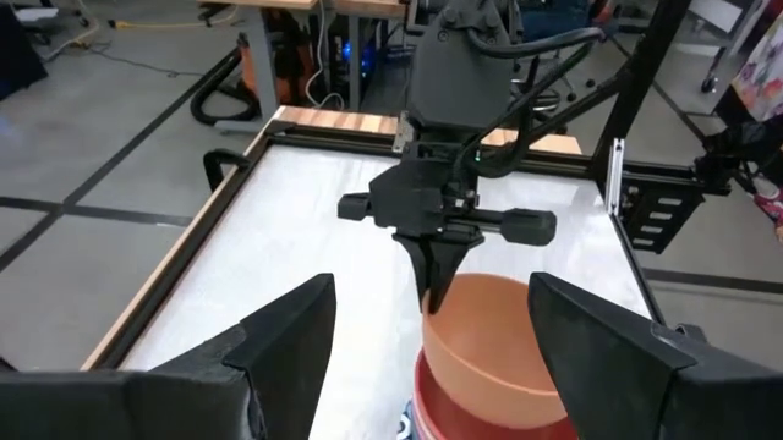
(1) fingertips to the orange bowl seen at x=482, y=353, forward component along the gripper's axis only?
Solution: 21.8 cm in the pointing direction.
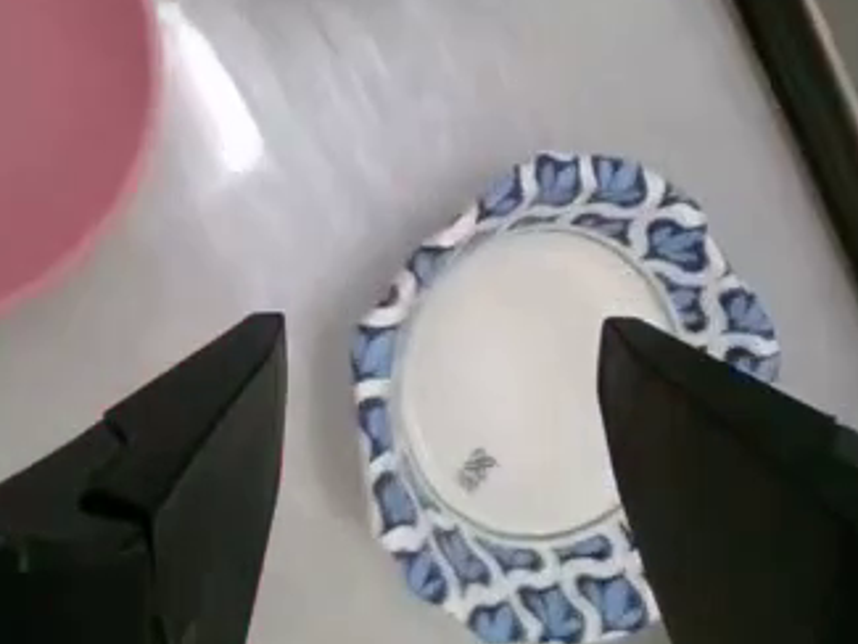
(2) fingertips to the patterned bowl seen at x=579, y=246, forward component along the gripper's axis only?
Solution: 24.9 cm in the pointing direction.
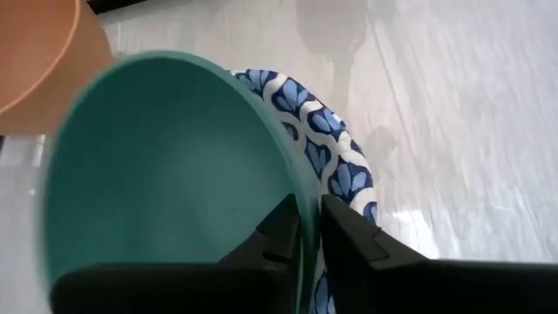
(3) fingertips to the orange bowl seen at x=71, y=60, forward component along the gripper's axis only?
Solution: 13.0 cm in the pointing direction.
